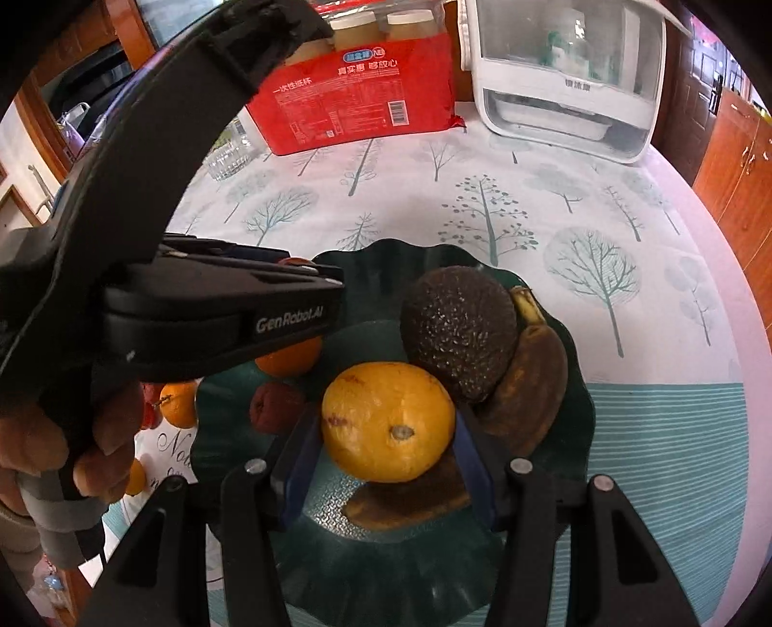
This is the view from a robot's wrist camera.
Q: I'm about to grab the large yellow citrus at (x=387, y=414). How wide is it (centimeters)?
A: 5.1 centimeters
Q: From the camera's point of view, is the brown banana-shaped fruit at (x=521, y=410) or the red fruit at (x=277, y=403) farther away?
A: the red fruit
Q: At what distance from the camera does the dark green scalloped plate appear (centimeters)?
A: 10.6 centimeters
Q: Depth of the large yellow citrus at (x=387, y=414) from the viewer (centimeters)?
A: 10.0 centimeters
